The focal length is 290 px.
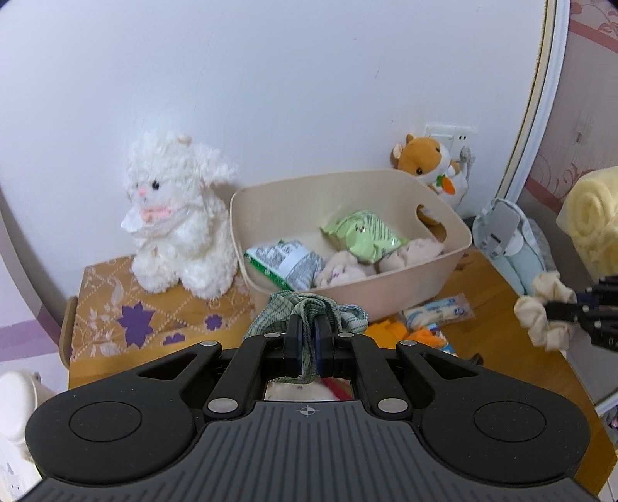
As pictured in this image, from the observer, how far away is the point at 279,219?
45.1 cm

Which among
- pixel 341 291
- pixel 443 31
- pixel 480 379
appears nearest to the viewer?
pixel 480 379

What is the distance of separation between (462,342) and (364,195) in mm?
287

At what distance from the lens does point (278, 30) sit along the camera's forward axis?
0.307 meters

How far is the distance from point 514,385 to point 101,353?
1.494 ft

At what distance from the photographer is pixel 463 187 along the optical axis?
1.677 ft

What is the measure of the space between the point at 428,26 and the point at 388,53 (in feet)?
0.361

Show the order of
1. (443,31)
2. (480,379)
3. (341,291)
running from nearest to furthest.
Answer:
(480,379) → (341,291) → (443,31)

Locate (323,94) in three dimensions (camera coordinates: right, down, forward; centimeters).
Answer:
(2.4, -25.0, 40.3)

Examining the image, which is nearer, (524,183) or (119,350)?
(119,350)

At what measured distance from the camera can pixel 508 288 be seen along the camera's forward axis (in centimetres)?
44.2

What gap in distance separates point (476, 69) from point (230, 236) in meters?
0.601

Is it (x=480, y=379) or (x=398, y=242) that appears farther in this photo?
(x=398, y=242)

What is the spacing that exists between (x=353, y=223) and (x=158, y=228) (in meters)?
0.262

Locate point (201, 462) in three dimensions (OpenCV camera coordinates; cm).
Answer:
(-2.1, 4.0, 4.2)

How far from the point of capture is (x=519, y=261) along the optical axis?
1.791 feet

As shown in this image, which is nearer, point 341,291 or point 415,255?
point 341,291

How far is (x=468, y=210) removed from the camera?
29.33 inches

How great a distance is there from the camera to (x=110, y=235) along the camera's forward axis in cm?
42.3

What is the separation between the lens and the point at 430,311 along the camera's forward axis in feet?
1.248

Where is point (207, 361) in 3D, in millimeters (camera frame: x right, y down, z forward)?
(-31, 33, 81)

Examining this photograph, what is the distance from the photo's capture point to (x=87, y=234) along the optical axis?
0.400m

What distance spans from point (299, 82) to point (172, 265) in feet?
1.078
